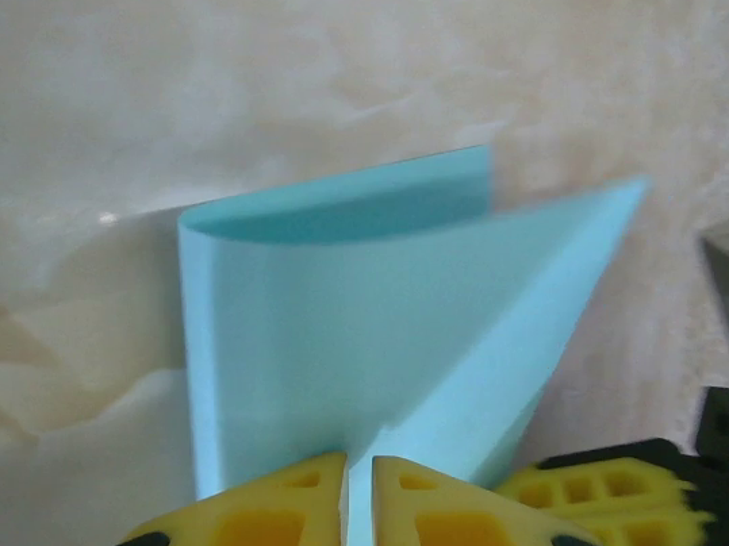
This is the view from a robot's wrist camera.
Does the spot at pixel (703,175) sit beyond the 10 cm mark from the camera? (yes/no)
yes
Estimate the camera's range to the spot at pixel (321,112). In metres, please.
0.102 m
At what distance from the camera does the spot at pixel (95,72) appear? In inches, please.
2.9 in
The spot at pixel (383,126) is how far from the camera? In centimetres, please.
11.4 cm
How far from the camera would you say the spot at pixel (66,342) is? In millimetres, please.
76 mm
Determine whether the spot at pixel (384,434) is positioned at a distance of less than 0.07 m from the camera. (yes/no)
no
